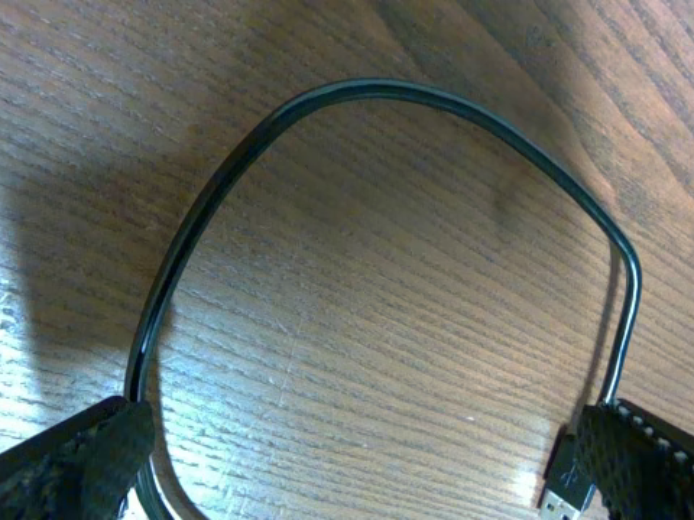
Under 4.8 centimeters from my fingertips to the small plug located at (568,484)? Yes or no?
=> no
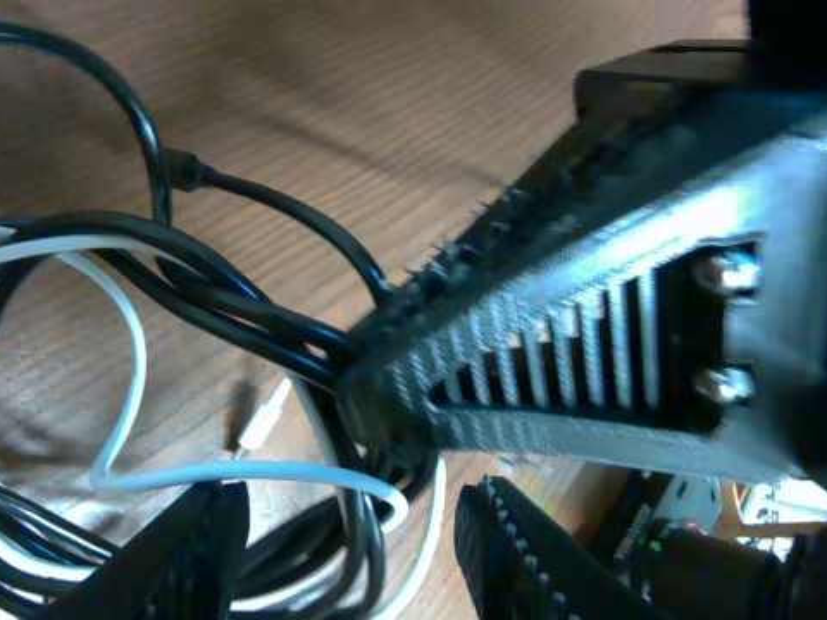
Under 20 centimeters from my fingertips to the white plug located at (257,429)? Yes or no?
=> yes
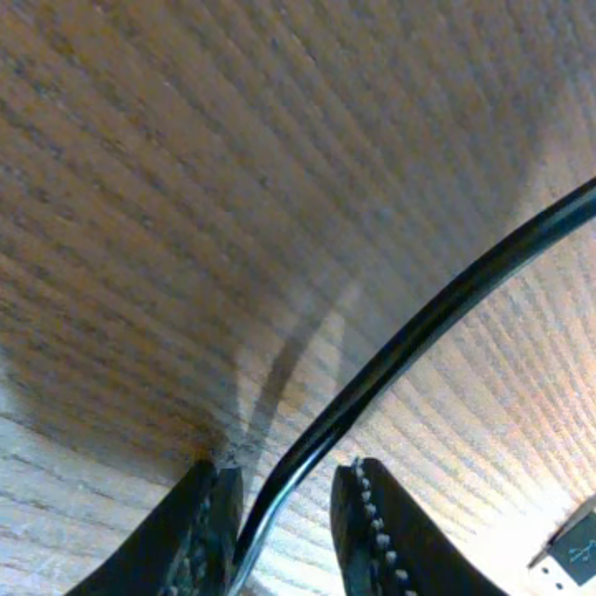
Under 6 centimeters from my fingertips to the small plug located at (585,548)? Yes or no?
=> no
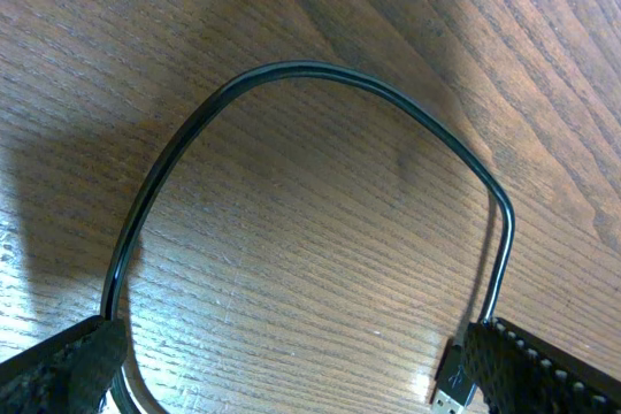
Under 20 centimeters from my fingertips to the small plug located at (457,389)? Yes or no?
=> yes
